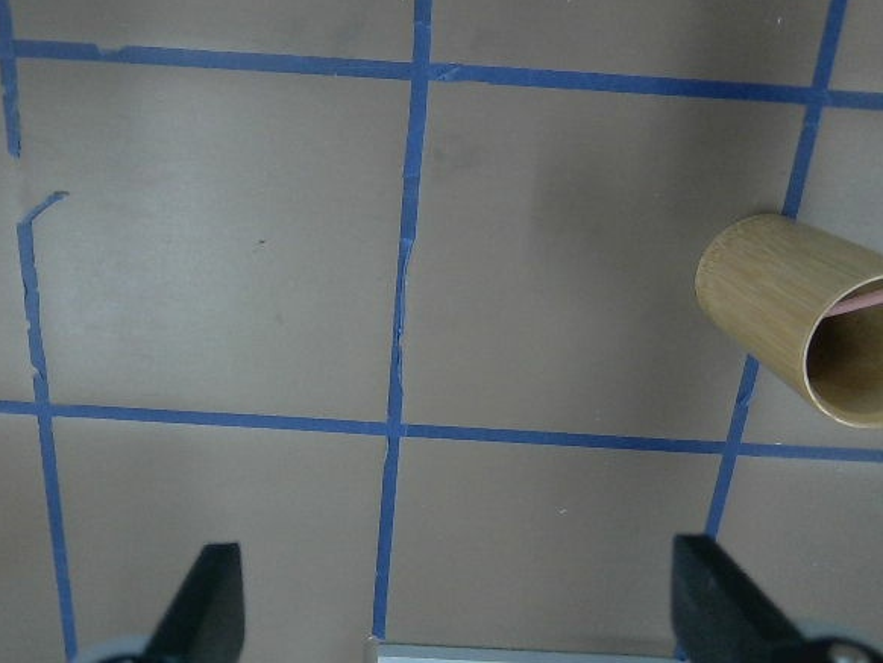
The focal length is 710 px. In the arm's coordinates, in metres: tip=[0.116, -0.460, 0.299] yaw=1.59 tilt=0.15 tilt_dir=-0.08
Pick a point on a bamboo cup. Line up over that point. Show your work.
Bamboo cup: at (792, 314)
Where the gripper would land: (425, 266)
Offset right in the picture ≈ 0.177 m
Offset up in the picture ≈ -0.004 m
Picture right, in the arm's axes = (cos(yaw), sin(yaw)) = (cos(1.59), sin(1.59)) = (-0.019, 1.000)
Picture up, in the arm's axes = (-sin(yaw), cos(yaw)) = (-1.000, -0.019)
Move = offset right × picture right + offset up × picture up = 0.177 × (-0.019, 1.000) + (-0.004) × (-1.000, -0.019) = (0.001, 0.177) m
New position = tip + move = (0.116, -0.460) + (0.001, 0.177) = (0.117, -0.283) m
Length of the move = √(0.001² + 0.177²) = 0.177 m
Lined up already (within 0.02 m)? 0.177 ≥ 0.02, so no
